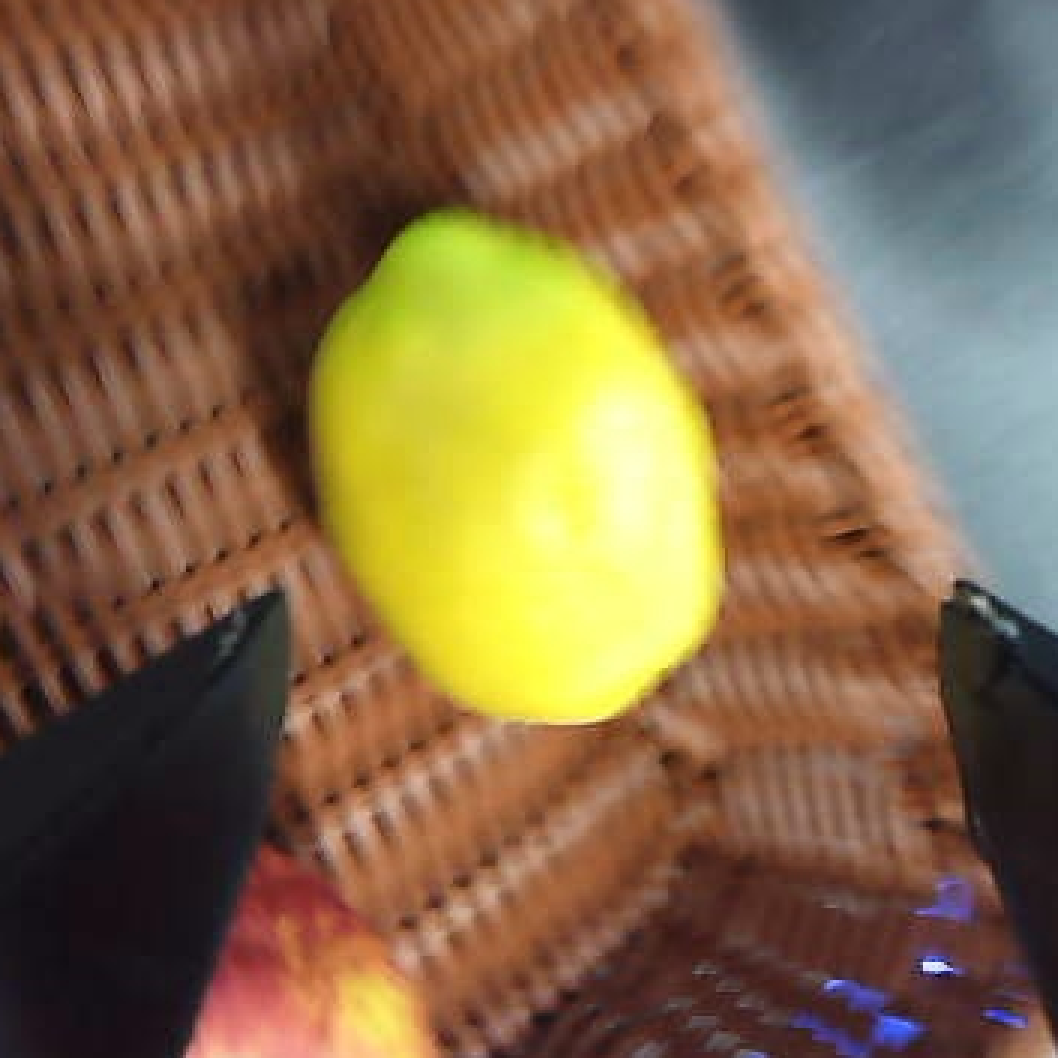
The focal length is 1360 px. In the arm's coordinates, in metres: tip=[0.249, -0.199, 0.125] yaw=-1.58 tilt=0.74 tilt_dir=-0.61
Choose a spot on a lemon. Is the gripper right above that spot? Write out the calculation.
Lemon: pixel (514, 469)
Going straight down, the gripper lands at: (412, 646)
Offset right in the image ≈ 0.008 m
Offset up in the image ≈ 0.023 m
Image right, in the arm's axes = (cos(yaw), sin(yaw)) = (cos(-1.58), sin(-1.58)) = (-0.009, -1.000)
Image up, in the arm's axes = (-sin(yaw), cos(yaw)) = (1.000, -0.009)
Move = offset right * image right + offset up * image up = 0.008 * (-0.009, -1.000) + 0.023 * (1.000, -0.009) = (0.023, -0.008) m
New position = tip + move = (0.249, -0.199) + (0.023, -0.008) = (0.272, -0.207) m
Distance to move = sqrt(0.023^2 + (-0.008)^2) = 0.024 m
Lined up (within 0.02 m)? 0.024 >= 0.02, so no
